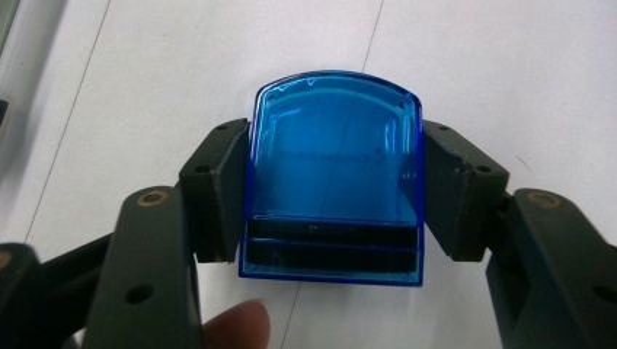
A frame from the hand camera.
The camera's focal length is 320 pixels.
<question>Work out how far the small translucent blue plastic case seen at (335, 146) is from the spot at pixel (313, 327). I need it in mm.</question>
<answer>about 62 mm</answer>
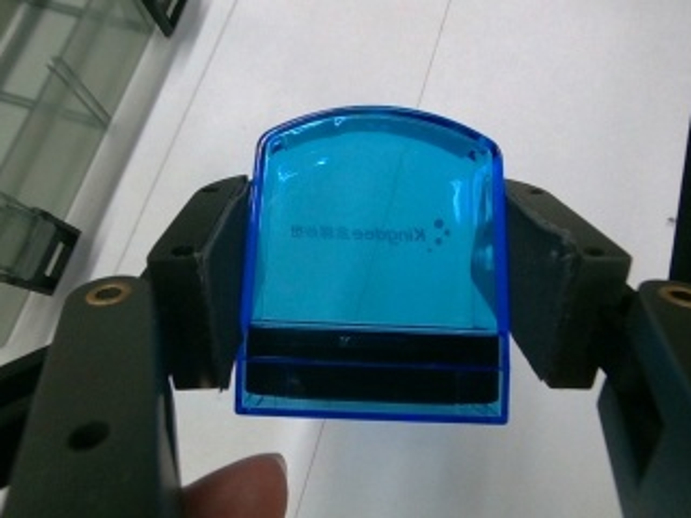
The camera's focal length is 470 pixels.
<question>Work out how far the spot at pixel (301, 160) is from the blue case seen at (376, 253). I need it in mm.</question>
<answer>about 23 mm</answer>
